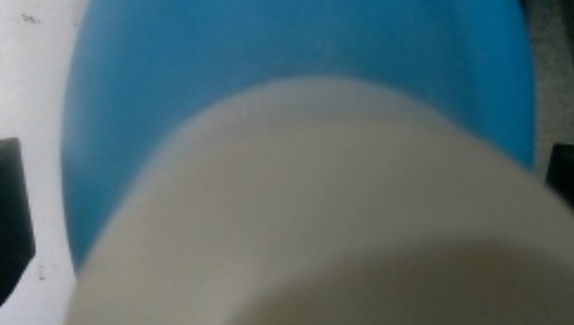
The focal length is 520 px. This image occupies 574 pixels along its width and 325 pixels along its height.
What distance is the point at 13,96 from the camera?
0.810 feet

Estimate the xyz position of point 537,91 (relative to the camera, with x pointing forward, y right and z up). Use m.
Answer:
(0.388, 0.177, 0.051)

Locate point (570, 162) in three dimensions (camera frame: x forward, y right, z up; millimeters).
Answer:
(89, 46, 0)

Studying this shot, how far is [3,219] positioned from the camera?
80mm

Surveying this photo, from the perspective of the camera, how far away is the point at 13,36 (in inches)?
9.35

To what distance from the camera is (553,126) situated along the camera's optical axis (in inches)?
15.23

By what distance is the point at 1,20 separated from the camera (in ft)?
0.770

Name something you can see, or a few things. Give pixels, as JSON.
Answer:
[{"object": "bottle", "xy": [295, 48]}, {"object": "white cap", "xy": [354, 271]}]

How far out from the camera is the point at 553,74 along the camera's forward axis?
0.384 meters

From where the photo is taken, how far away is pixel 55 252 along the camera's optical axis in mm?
278

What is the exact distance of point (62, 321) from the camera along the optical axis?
294 mm
